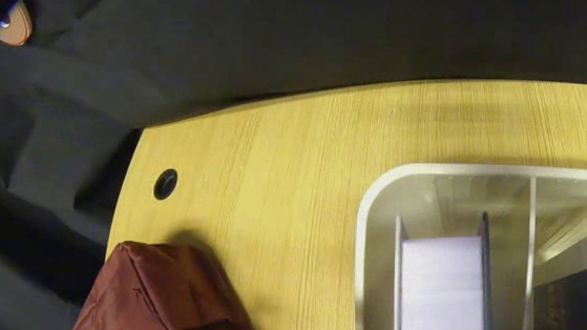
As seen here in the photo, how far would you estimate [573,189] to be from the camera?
0.123 m

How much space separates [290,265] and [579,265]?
297 millimetres

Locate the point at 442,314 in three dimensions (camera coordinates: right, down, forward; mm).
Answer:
(46, 56, 93)

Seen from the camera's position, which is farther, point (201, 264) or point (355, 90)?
point (355, 90)

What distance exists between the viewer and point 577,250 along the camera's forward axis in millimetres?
119

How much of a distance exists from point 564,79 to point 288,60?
0.288 metres

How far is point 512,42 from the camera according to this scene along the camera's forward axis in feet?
0.733

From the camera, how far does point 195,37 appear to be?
296 mm

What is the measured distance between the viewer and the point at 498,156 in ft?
1.018

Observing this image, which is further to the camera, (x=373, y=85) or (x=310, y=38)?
(x=373, y=85)

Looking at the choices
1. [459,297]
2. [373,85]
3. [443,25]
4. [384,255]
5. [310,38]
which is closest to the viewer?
[459,297]

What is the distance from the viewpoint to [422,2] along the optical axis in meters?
0.210

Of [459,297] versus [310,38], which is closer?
[459,297]

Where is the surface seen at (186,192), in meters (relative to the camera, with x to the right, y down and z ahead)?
(-0.164, 0.038, 0.492)

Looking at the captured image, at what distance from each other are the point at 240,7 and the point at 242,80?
138 mm

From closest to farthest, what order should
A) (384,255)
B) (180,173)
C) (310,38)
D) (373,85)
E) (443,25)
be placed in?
(384,255) < (443,25) < (310,38) < (373,85) < (180,173)

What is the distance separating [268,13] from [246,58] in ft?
0.272

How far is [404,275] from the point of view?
0.105 m

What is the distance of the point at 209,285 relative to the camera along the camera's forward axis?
32.5 cm

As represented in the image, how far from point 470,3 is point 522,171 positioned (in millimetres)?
155

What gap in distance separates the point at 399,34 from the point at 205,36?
17.6 cm

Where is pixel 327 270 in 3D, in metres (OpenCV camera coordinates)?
(0.032, 0.124, 0.340)

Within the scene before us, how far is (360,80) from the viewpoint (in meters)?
0.359
